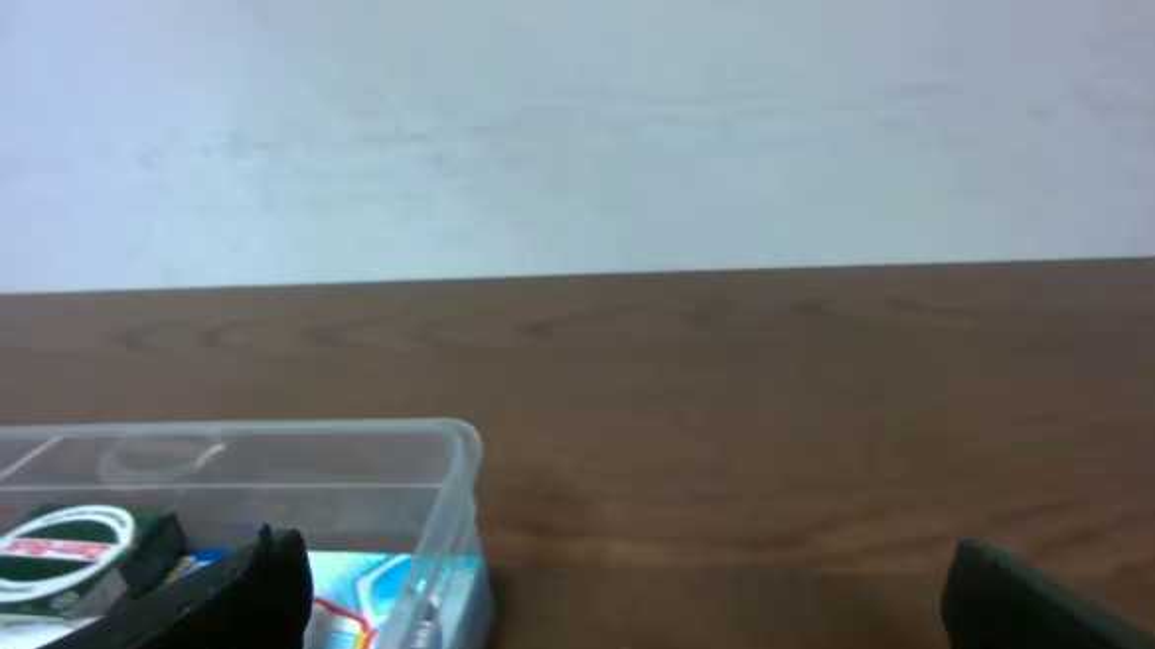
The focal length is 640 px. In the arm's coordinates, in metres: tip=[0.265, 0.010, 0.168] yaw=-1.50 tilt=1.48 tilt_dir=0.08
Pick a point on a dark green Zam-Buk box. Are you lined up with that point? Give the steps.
Dark green Zam-Buk box: pixel (89, 555)
Going straight down, the gripper lands: below the image
Gap right in the image ≈ -0.246 m
Gap up in the image ≈ 0.126 m
Image right, in the arm's axes = (cos(yaw), sin(yaw)) = (cos(-1.50), sin(-1.50)) = (0.071, -0.997)
Image up, in the arm's axes = (-sin(yaw), cos(yaw)) = (0.997, 0.071)
Move = gap right · image right + gap up · image up = -0.246 · (0.071, -0.997) + 0.126 · (0.997, 0.071) = (0.108, 0.254) m
New position = tip + move = (0.265, 0.010) + (0.108, 0.254) = (0.373, 0.264) m
Length of the move = √(0.108² + 0.254²) = 0.276 m
Lined up (within 0.02 m)? 0.276 ≥ 0.02, so no
